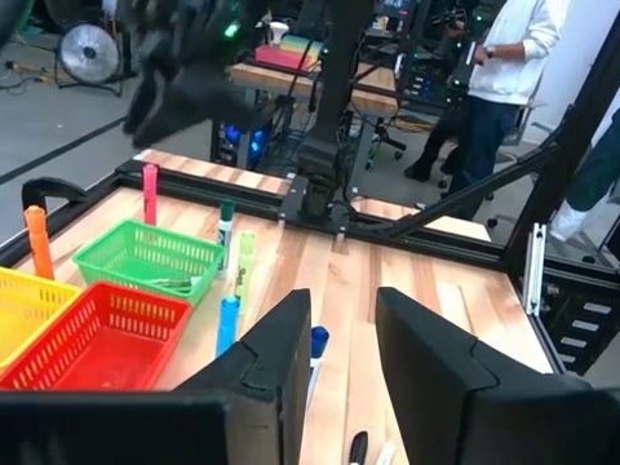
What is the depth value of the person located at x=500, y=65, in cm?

191.1 centimeters

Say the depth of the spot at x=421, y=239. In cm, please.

76.5 centimeters

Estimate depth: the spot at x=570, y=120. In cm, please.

61.3 centimeters

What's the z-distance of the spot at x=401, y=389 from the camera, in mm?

87 millimeters

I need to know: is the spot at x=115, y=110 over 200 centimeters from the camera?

Yes

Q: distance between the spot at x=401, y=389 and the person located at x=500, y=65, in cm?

216.6 centimeters

